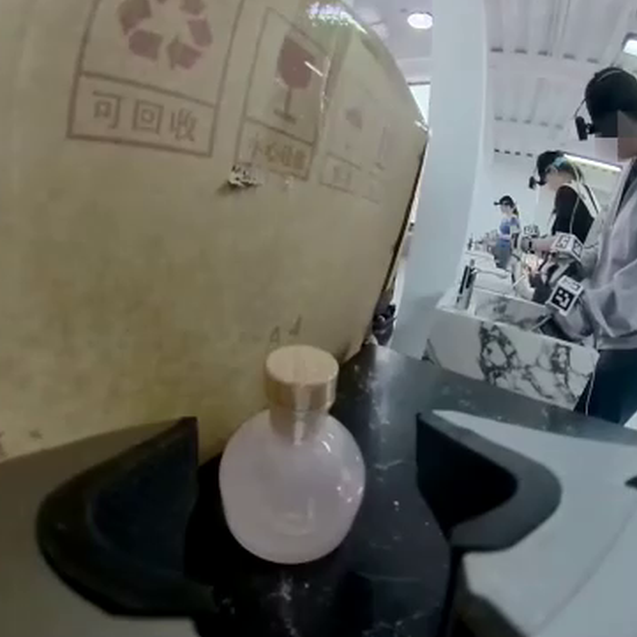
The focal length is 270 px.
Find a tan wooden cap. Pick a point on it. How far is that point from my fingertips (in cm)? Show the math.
Where the fingertips would meet: at (331, 414), depth ≈ 11.0 cm
Tan wooden cap: at (302, 376), depth ≈ 10.1 cm
Forward = object depth - fingertip depth = 10.1 - 11.0 = -0.9 cm
Right of the fingertips ≈ -1.2 cm
Down from the fingertips ≈ -2.0 cm
Total distance = sqrt(forward^2 + right^2 + down^2) = sqrt((-0.9)^2 + (-1.2)^2 + (-2.0)^2) = 2.5 cm
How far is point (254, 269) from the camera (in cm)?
14.2
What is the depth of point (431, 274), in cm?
124.8
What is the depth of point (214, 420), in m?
0.158
